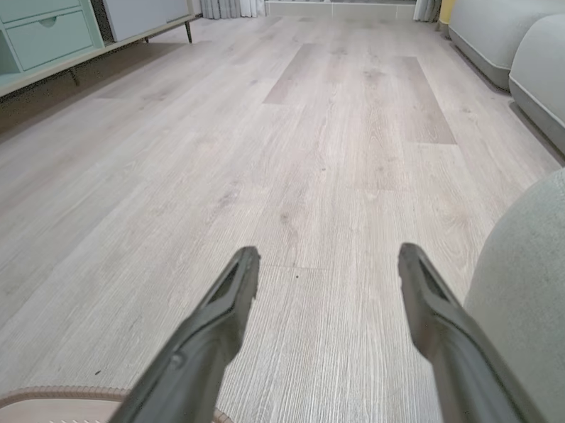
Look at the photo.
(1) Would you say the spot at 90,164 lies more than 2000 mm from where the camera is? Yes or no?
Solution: No
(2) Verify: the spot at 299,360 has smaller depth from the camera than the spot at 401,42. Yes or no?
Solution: Yes
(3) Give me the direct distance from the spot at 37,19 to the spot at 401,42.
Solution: 2089 mm
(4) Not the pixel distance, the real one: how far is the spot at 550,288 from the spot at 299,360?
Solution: 390 mm
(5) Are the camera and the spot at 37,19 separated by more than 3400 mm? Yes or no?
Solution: No
